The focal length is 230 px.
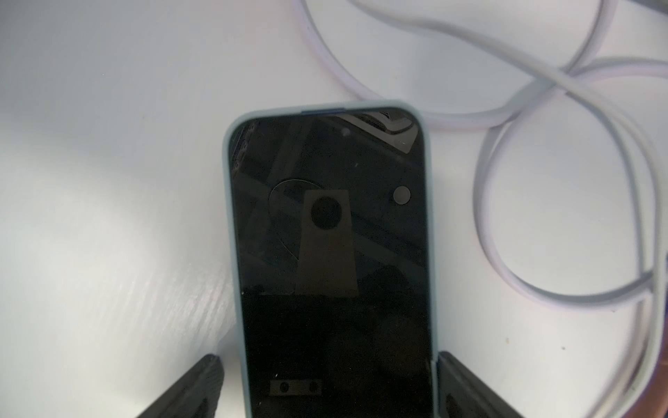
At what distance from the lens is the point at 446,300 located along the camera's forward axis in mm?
93

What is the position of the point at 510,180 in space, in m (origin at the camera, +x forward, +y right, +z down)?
(0.092, 0.072, -0.014)

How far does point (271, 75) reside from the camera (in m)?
0.088

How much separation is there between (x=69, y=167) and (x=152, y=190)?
0.032 meters

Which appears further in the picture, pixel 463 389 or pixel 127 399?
pixel 127 399

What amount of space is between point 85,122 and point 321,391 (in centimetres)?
12.7

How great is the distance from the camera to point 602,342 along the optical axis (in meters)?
0.095

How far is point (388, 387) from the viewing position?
0.081 meters

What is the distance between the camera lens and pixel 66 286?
0.300 feet

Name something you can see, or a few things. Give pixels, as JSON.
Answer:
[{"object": "grey-cased phone", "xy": [325, 234]}]

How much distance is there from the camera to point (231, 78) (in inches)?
3.47

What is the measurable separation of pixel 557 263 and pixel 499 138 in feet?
0.171

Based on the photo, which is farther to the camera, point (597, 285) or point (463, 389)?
point (597, 285)

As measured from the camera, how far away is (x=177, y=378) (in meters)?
0.094

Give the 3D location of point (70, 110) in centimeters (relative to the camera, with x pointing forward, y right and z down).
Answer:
(8.8, -9.7, -3.8)

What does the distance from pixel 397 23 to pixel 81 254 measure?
147mm

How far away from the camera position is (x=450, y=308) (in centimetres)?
9.4
